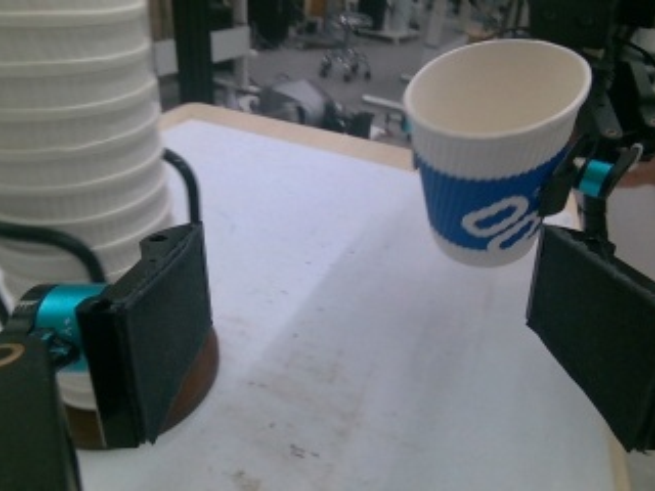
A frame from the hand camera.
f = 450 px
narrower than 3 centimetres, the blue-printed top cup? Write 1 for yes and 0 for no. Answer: 0
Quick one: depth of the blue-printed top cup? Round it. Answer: 21 centimetres
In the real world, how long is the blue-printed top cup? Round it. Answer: 10 centimetres
